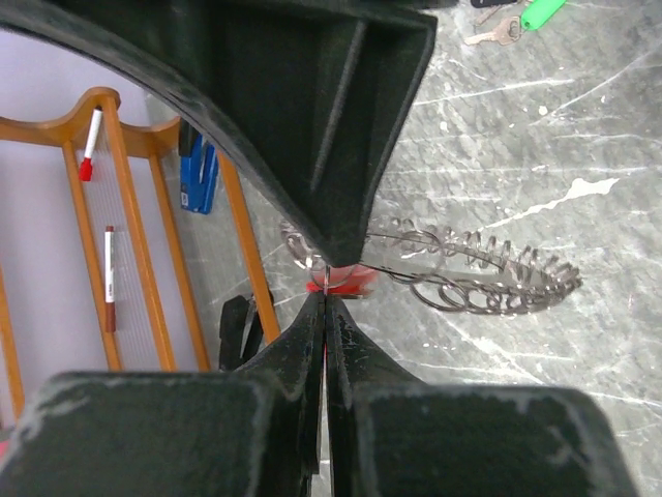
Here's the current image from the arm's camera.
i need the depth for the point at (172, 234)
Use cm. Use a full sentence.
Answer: The point at (172, 234) is at a depth of 69 cm.
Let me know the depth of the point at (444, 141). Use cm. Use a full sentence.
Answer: The distance between the lens and the point at (444, 141) is 43 cm.
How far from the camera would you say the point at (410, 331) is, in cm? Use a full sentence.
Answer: Seen from the camera, the point at (410, 331) lies at a depth of 46 cm.
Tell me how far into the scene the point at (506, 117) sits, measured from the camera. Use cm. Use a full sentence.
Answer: The range from the camera to the point at (506, 117) is 39 cm.
